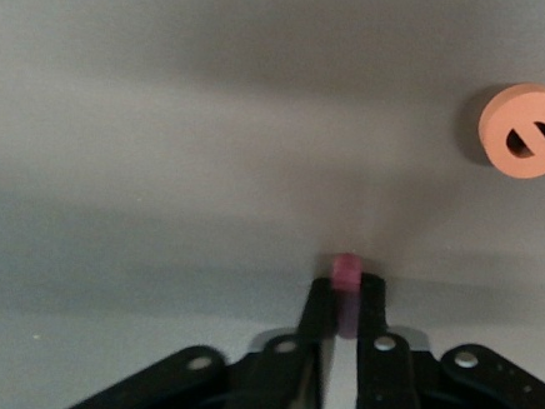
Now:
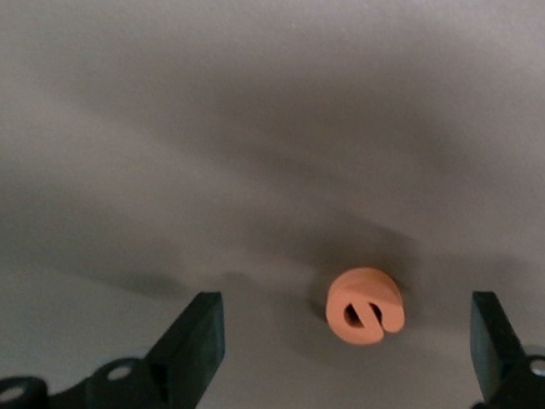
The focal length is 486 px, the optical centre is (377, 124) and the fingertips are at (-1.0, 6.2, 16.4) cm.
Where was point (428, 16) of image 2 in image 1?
out of view
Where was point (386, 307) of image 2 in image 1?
out of view
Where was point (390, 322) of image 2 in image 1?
out of view
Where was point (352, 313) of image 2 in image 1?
[516, 141]
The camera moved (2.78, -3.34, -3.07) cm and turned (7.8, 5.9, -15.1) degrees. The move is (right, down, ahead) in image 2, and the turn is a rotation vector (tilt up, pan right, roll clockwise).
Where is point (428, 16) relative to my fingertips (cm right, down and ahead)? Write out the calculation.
In image 1: out of view, so can't triangulate
Depth by eye ≈ 14.5 cm
Right of the camera = (x − centre x) × depth ÷ focal length = (428 − 377) × 14.5 ÷ 486 = 1.5 cm
Down from the camera = (y − centre y) × depth ÷ focal length = (16 − 124) × 14.5 ÷ 486 = -3.2 cm
From the fingertips = (right, down, depth) − fingertips = (1.5, -3.2, 14.5) − (-1.0, 6.2, 16.4) = (2.5, -9.4, -1.9) cm
Between the fingers? no
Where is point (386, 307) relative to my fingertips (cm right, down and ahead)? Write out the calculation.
In image 1: out of view, so can't triangulate
Depth by eye ≈ 16.2 cm
Right of the camera = (x − centre x) × depth ÷ focal length = (386 − 377) × 16.2 ÷ 486 = 0.3 cm
Down from the camera = (y − centre y) × depth ÷ focal length = (307 − 124) × 16.2 ÷ 486 = 6.1 cm
From the fingertips = (right, down, depth) − fingertips = (0.3, 6.1, 16.2) − (-1.0, 6.2, 16.4) = (1.3, -0.1, -0.2) cm
Between the fingers? yes
